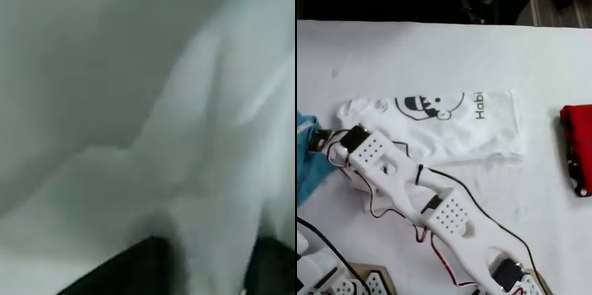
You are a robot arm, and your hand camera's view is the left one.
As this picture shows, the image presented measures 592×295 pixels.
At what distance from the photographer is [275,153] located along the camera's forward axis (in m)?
0.129

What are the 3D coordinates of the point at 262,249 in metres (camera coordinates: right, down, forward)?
(0.025, 0.022, 0.128)

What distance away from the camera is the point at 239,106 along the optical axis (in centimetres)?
12.6

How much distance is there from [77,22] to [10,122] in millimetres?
24

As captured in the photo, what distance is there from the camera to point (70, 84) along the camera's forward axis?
110 millimetres

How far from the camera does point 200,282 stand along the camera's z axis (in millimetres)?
132

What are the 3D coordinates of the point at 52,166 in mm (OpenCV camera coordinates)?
(-19, 4, 123)

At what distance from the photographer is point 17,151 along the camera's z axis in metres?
0.118

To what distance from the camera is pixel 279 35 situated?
12.1 cm

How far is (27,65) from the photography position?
0.109 m

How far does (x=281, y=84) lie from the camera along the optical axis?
0.407 ft

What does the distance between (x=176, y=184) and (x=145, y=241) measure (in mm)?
14

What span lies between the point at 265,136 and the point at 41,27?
2.02 inches

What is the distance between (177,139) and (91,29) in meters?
0.033

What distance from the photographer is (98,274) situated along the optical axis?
0.120 metres

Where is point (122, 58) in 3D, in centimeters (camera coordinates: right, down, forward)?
(-0.4, -1.6, 11.2)

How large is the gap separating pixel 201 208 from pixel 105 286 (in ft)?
0.092

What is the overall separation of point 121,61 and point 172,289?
5.4 centimetres
